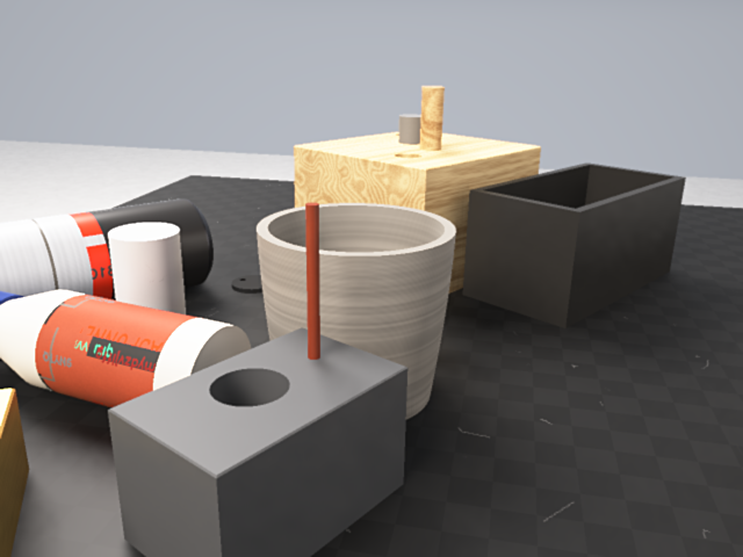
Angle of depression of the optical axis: 20°
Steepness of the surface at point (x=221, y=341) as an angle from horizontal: 90°
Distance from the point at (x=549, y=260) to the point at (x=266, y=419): 22.0 centimetres
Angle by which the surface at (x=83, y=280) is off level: 86°
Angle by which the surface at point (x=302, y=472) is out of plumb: 0°
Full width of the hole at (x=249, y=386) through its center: 2.4 centimetres
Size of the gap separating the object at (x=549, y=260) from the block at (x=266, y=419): 16.5 centimetres
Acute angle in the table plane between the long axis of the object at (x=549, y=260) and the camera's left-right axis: 45°
